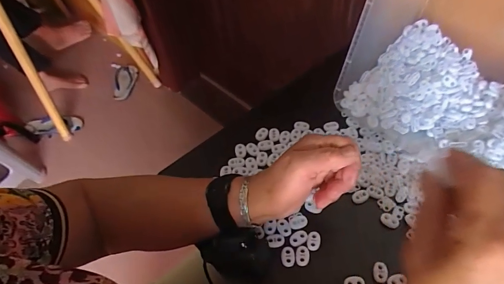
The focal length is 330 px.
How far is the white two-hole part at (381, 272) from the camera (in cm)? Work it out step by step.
Edge pixels: (380, 262), (380, 283)
Real span: about 2.4 cm
Span in pixels = 283 - 262 = 21 px
Distance = focal length * real span / span in pixels = 330 * 2.4 / 21 = 37.7 cm
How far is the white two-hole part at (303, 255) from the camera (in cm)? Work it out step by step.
Edge pixels: (302, 245), (302, 266)
Real span: about 2.4 cm
Span in pixels = 266 - 245 = 21 px
Distance = focal length * real span / span in pixels = 330 * 2.4 / 21 = 37.7 cm
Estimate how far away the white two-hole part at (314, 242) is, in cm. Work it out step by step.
Edge pixels: (313, 231), (313, 251)
Real span: about 2.4 cm
Span in pixels = 251 - 231 = 20 px
Distance = focal length * real span / span in pixels = 330 * 2.4 / 20 = 39.6 cm
